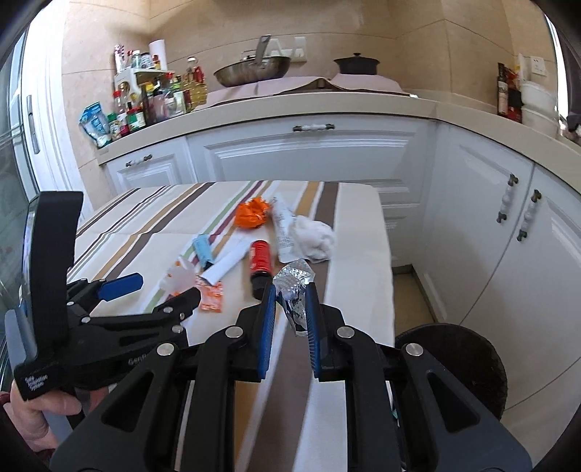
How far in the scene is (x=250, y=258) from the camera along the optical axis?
0.234 m

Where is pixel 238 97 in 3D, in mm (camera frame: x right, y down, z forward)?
(-175, -457, 634)

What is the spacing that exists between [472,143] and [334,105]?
398mm

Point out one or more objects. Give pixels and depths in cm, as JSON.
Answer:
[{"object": "bottle", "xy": [261, 259], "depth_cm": 22.7}, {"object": "crumpled foil wrapper", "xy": [295, 290], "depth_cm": 13.1}]

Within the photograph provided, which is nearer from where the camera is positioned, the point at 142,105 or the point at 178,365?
the point at 178,365

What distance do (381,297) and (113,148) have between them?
2.932 ft

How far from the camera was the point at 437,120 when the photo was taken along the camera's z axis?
53.7cm

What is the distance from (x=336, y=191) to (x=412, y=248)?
0.643m

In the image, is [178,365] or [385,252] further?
[385,252]

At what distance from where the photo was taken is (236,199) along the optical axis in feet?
1.332

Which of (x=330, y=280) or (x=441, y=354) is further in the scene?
(x=441, y=354)

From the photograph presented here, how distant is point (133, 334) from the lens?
0.309ft

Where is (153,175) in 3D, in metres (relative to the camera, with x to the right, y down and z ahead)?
(-0.473, -0.203, 0.649)

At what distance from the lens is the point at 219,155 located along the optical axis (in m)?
0.639

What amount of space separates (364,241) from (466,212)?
0.471 m

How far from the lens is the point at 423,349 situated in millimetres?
63

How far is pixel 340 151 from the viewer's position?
628 mm

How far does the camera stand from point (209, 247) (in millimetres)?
275
